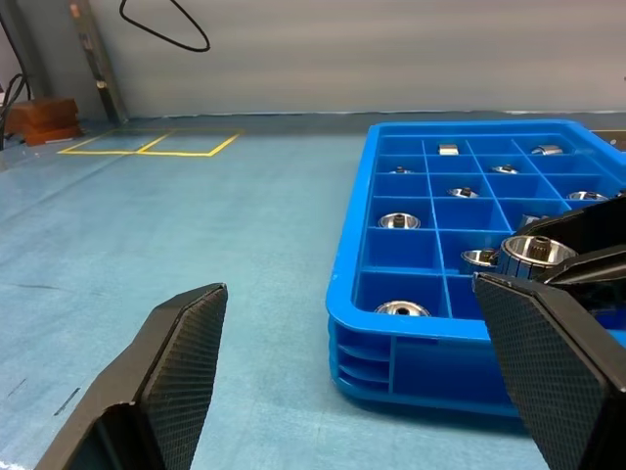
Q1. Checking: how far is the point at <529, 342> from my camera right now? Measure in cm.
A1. The point at <529, 342> sits about 7.8 centimeters away.

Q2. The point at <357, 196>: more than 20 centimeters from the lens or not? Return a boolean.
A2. True

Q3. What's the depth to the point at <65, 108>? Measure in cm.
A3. Depth: 79.9 centimeters.

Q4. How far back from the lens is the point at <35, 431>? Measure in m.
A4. Depth: 0.223 meters.

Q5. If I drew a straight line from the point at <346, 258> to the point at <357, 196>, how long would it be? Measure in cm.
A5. My estimate is 8.4 centimeters.

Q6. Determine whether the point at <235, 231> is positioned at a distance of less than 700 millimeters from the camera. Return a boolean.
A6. True

